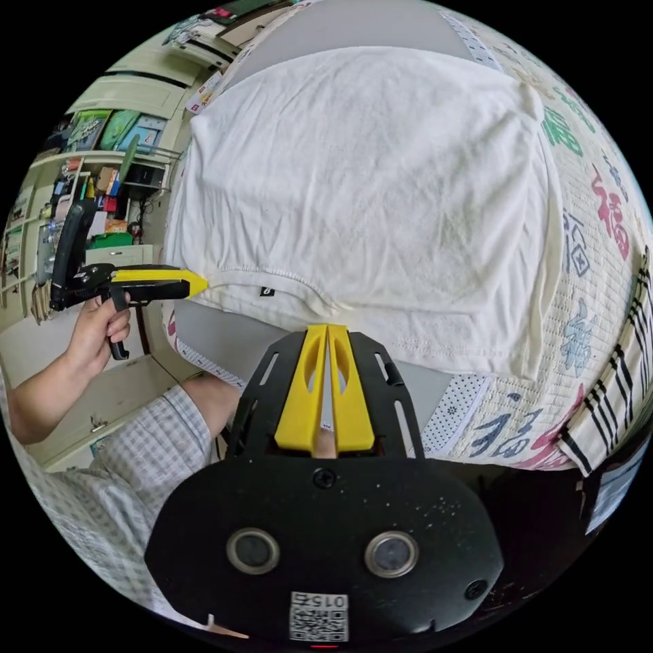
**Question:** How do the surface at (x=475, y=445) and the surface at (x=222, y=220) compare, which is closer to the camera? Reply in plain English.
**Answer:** Should be the surface at (x=475, y=445).

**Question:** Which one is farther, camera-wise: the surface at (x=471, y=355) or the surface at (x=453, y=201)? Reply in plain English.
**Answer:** The surface at (x=471, y=355), it's more distant.

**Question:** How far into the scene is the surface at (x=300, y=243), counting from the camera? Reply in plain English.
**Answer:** The surface at (x=300, y=243) sits about 17.2 centimetres away.

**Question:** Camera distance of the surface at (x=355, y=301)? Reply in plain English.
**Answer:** 16.8 centimetres from the camera.

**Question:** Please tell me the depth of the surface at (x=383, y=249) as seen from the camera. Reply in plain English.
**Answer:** Maybe 14.8 centimetres.

